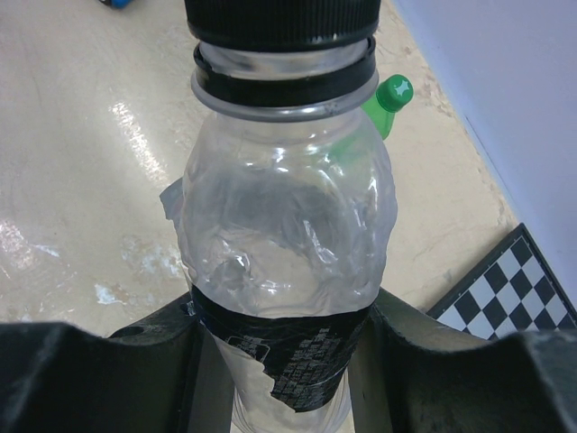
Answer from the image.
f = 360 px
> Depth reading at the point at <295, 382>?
0.095 m
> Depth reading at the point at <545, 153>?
0.524 m
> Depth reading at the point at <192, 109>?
0.420 m
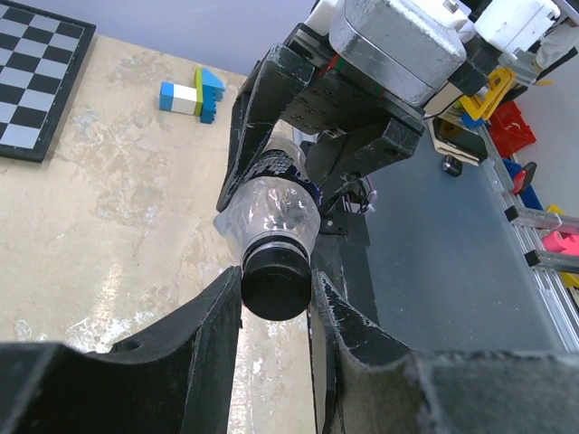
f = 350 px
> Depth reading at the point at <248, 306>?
0.143 m
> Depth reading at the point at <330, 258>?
0.556 m
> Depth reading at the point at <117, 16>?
0.632 m
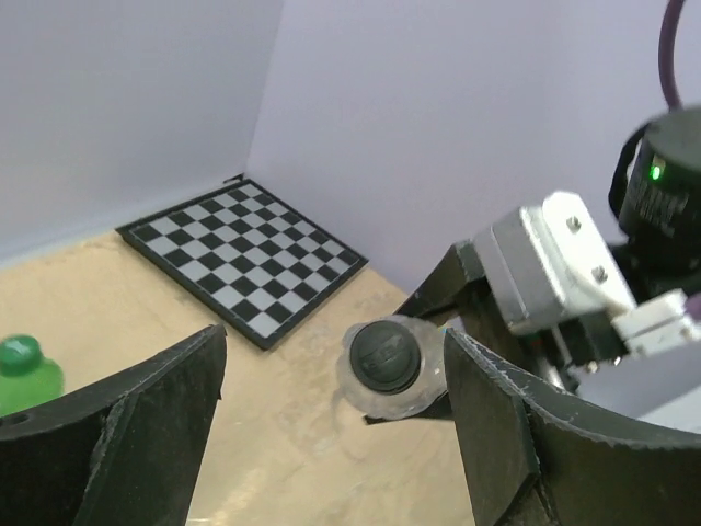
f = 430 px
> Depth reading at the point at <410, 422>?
0.622 m
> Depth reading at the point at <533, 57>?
0.613 m
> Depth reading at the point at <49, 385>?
0.371 m
